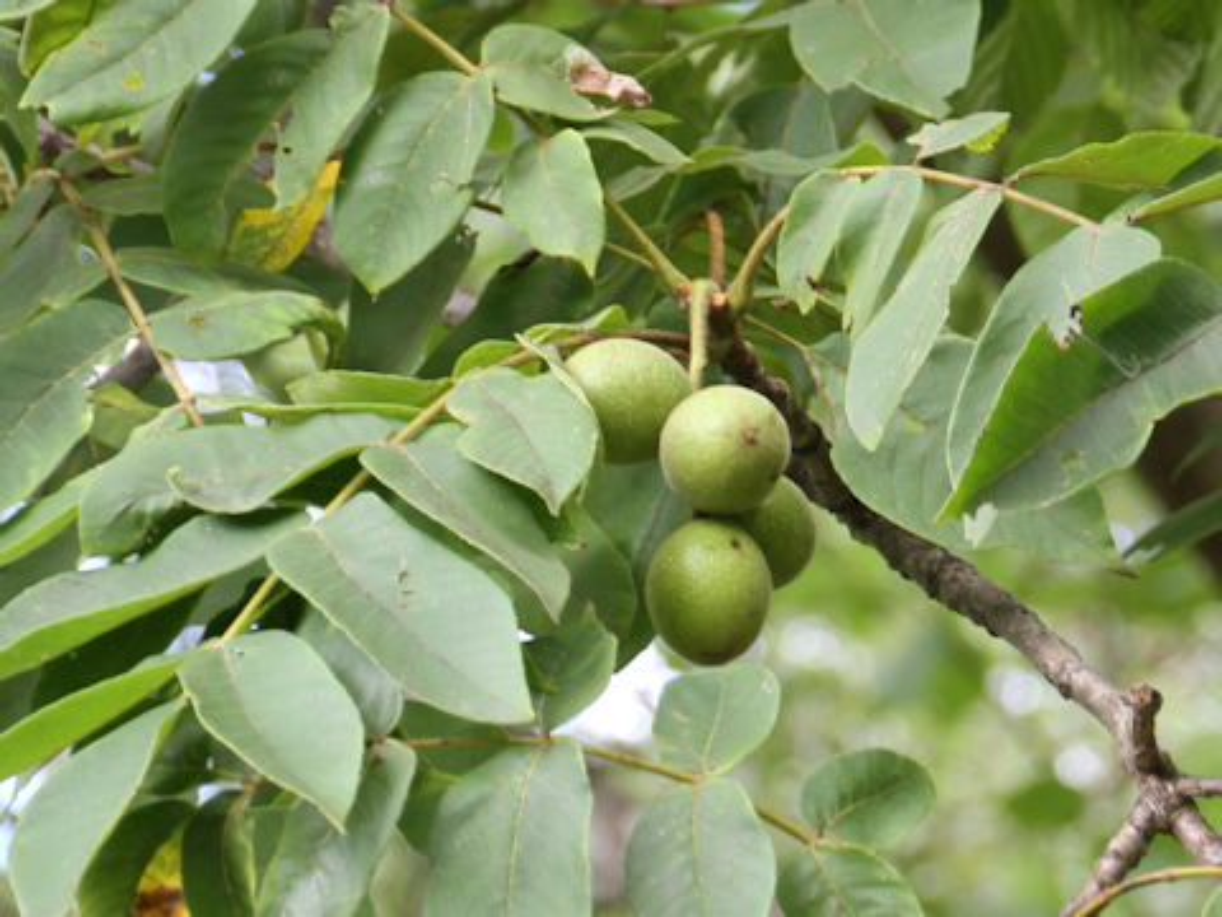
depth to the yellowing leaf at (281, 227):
104 centimetres
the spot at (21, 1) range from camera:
89 centimetres
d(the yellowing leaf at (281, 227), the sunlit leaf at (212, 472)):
27 centimetres
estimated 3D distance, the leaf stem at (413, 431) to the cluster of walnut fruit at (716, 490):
11 centimetres
